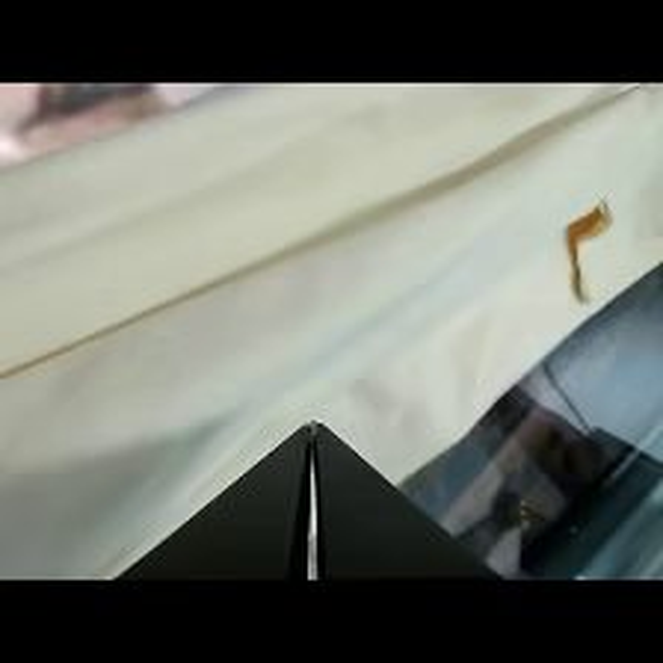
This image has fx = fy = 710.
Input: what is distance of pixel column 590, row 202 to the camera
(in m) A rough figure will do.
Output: 0.41
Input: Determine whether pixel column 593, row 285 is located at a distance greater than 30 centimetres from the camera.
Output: Yes
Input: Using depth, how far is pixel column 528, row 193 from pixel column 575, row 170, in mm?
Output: 43
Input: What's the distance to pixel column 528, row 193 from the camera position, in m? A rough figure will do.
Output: 0.36
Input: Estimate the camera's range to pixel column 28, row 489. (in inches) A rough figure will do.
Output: 9
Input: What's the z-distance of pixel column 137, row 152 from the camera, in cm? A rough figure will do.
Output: 22
